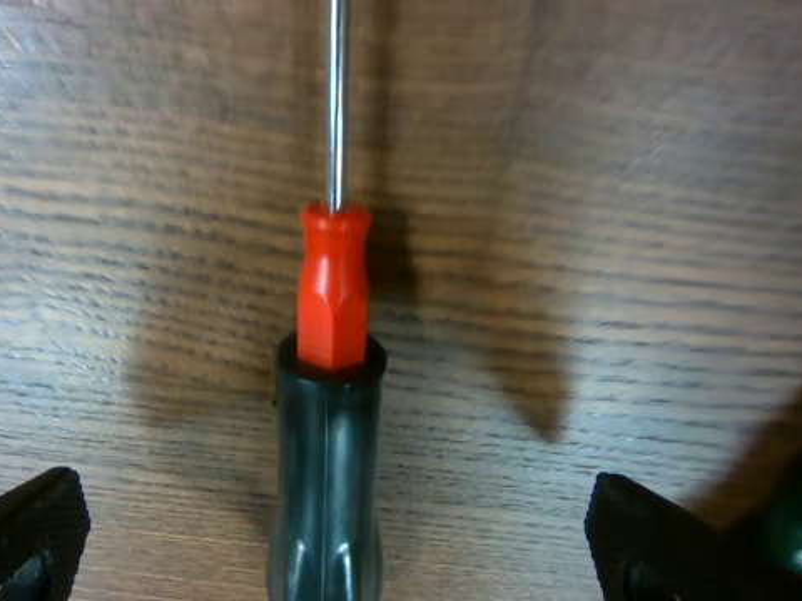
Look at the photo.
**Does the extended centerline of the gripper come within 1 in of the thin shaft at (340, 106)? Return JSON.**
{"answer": false}

